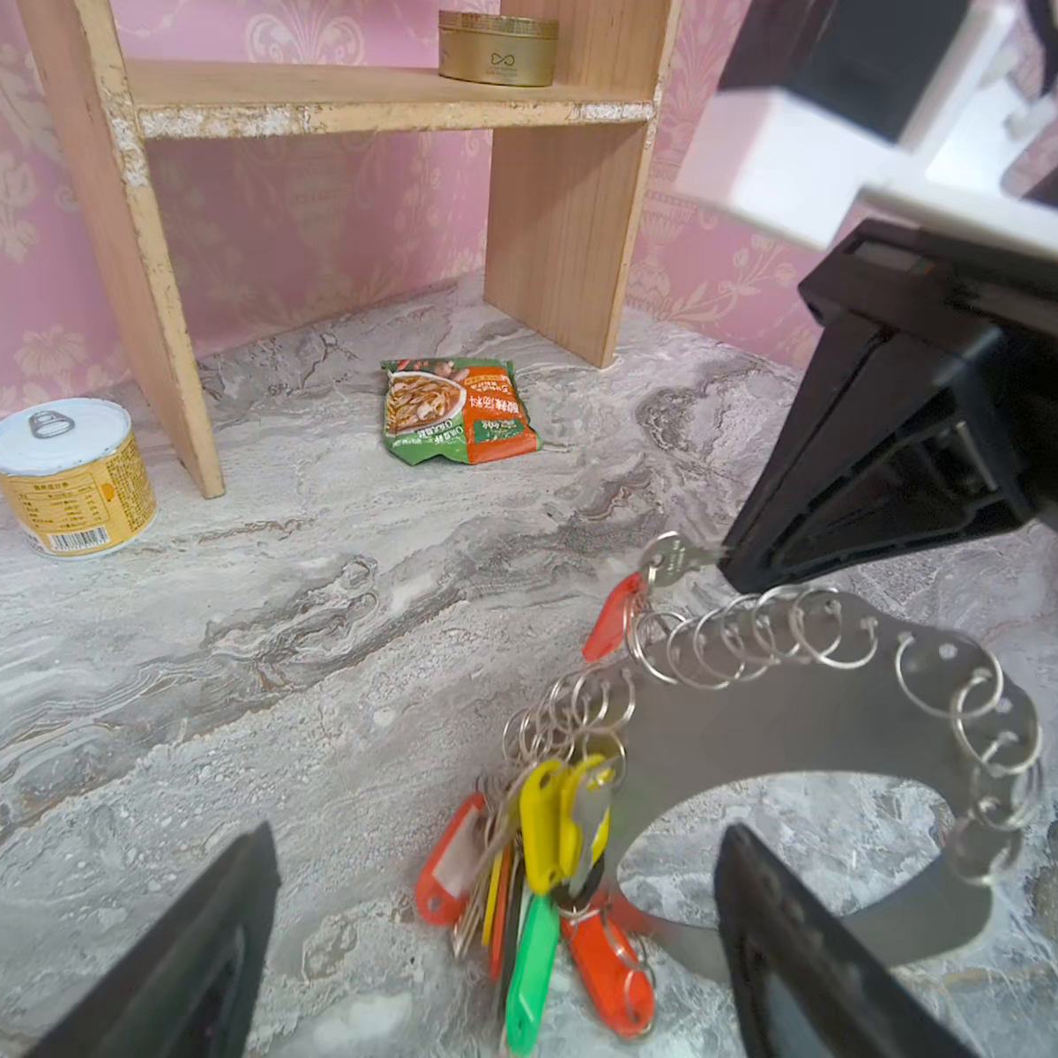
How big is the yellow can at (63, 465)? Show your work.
Physical size ≈ 9.3 cm
Opposite edges: (45, 403), (91, 555)
Size in pixels = √((91 − 45)² + (555 − 403)²) = 159 px
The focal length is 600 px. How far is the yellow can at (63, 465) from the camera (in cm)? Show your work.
Depth = focal length × physical size / size in pixels = 600 × 9.3 / 159 = 35.1 cm
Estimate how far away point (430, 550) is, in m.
0.388
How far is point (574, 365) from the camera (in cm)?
60.5
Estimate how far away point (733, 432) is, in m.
0.528
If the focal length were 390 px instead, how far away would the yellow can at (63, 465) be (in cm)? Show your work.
Depth = focal length × physical size / size in pixels = 390 × 9.3 / 159 = 22.8 cm
